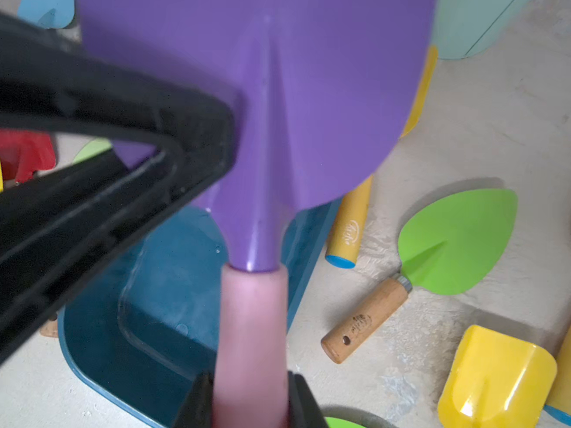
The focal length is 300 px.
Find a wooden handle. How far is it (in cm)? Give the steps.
Position in the image: (346, 338)
Opposite edges: (327, 354), (402, 284)
Span in the image = √((402 − 327)² + (354 − 284)²) = 103 px
Actual span ≈ 8.4 cm
Depth = focal length × actual span ÷ span in the image = 300 × 8.4 ÷ 103 = 24.5 cm
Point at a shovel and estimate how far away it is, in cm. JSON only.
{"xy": [503, 372], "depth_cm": 23.3}
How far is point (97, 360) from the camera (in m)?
0.24
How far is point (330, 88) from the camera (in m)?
0.07
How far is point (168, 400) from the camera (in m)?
0.23
